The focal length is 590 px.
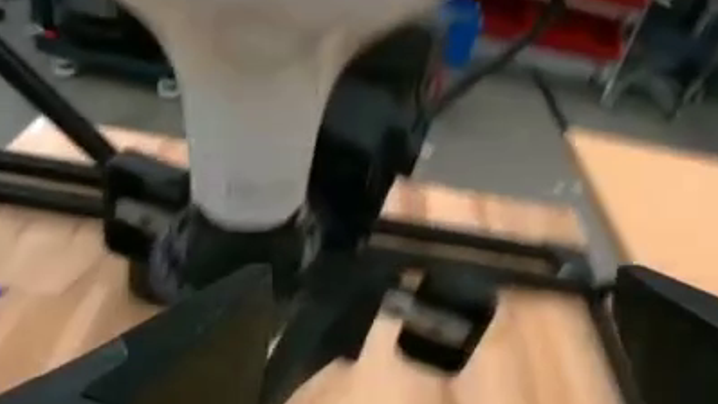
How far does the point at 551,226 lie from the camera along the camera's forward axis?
2.579 ft

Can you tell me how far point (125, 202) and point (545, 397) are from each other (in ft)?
1.467

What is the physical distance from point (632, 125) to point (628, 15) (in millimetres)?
600

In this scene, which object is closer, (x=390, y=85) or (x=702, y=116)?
(x=390, y=85)

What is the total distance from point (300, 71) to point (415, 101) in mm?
132

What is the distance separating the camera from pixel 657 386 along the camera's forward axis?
90 millimetres

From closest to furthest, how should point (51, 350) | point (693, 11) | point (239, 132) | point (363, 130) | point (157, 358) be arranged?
point (157, 358) → point (239, 132) → point (363, 130) → point (51, 350) → point (693, 11)

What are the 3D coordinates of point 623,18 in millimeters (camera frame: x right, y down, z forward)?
(1460, -1010, 3090)

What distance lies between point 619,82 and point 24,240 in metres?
3.396

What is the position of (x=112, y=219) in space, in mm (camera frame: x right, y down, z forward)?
(-116, 8, 282)

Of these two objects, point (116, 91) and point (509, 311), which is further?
point (116, 91)

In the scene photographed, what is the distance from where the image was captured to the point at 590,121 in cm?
305.2

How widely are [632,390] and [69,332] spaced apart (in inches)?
21.22

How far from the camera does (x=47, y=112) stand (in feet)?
1.881

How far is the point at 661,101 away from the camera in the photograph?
3.394m

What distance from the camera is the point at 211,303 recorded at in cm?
8.6

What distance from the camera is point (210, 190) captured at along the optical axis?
15.7 centimetres

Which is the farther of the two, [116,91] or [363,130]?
[116,91]

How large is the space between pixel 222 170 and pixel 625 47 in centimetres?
347.9

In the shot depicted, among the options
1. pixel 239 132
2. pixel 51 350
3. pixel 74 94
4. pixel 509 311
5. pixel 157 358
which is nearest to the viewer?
pixel 157 358

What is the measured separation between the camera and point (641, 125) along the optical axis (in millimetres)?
3150

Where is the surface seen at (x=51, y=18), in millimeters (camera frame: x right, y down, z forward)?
(-1218, -728, 2341)

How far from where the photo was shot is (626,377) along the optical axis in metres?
0.587
